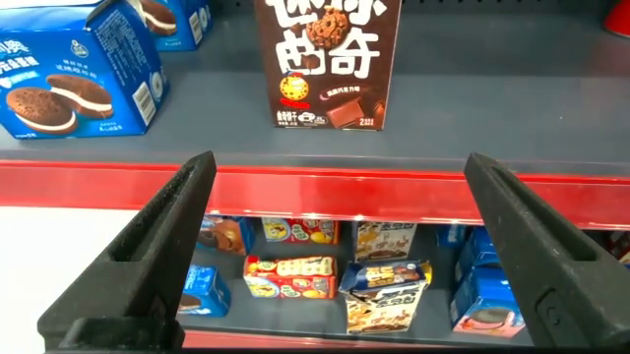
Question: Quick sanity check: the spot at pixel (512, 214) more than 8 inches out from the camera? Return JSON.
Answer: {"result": false}

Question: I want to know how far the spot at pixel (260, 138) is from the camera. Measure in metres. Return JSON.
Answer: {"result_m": 0.253}

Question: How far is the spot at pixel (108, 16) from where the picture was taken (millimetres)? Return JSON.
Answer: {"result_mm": 223}

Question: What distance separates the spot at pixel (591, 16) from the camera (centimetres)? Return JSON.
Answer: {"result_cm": 39.3}

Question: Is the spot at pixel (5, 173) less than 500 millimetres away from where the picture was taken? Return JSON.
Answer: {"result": true}

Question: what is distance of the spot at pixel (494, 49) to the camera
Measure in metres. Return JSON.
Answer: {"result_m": 0.343}

